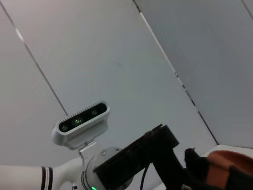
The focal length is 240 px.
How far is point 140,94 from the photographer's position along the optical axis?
35.48 inches

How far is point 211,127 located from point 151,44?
39.7 centimetres

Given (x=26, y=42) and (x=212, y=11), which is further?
(x=26, y=42)

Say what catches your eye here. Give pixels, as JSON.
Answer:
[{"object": "strap", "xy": [226, 160]}]

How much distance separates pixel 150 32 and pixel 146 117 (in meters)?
0.33

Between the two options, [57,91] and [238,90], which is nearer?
[238,90]

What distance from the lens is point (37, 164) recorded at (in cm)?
80.9

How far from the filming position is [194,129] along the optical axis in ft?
3.07

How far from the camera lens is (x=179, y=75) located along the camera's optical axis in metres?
0.94

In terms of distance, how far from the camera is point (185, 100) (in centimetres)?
93.7

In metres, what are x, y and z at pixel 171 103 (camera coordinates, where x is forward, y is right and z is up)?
(0.924, 0.163, -0.032)

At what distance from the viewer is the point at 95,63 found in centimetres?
87.3

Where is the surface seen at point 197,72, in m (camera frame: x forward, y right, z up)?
(0.842, 0.239, 0.082)

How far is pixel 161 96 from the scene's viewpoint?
3.013 feet

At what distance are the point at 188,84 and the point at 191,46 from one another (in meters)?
0.17

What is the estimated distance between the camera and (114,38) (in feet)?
2.94

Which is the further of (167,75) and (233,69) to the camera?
(167,75)

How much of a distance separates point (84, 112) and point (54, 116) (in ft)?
1.52
